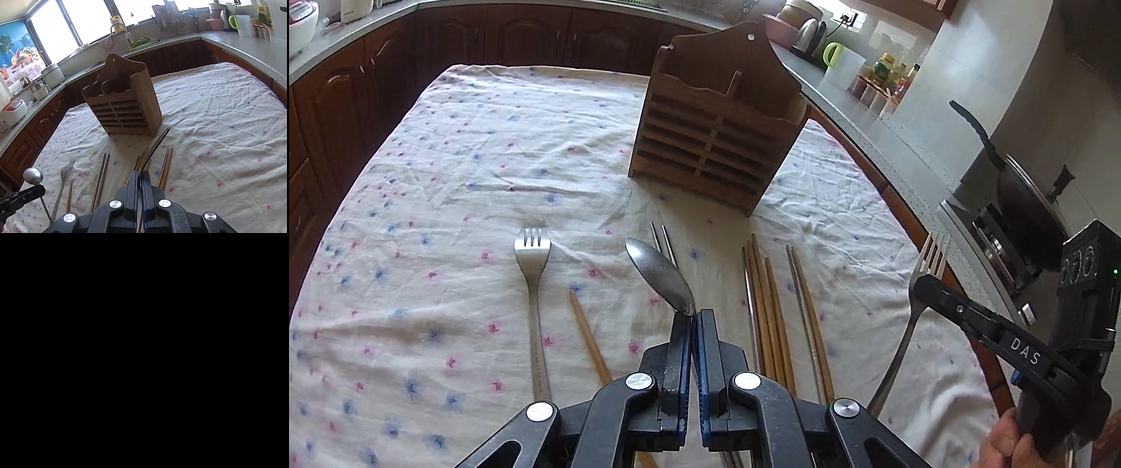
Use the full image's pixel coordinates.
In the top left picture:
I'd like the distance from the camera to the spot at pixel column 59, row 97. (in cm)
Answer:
Measured from the camera, the spot at pixel column 59, row 97 is 135.3 cm away.
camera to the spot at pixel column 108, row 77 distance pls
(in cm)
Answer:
From the viewpoint of this photo, the spot at pixel column 108, row 77 is 34.9 cm away.
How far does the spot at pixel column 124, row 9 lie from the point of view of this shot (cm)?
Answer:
Along the camera's viewing axis, the spot at pixel column 124, row 9 is 156.0 cm out.
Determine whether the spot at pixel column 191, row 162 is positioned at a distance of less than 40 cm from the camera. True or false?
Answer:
true
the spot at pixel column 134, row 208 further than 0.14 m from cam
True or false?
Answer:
false
